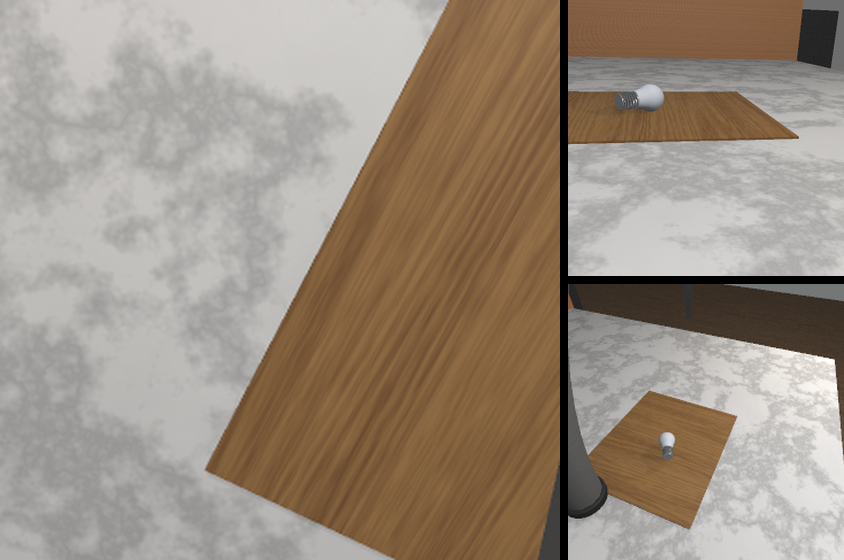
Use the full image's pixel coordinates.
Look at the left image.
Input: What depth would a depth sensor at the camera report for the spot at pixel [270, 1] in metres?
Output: 0.416
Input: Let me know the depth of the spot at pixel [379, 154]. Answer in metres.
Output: 0.425
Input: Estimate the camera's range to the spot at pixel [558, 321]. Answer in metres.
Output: 0.437
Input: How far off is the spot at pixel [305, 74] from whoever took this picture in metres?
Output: 0.422
